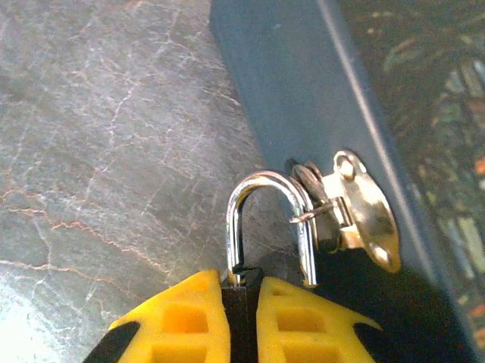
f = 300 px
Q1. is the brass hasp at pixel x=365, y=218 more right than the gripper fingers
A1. Yes

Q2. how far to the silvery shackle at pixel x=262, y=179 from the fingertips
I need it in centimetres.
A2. 3.8 centimetres

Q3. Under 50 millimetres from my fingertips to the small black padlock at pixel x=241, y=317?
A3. Yes

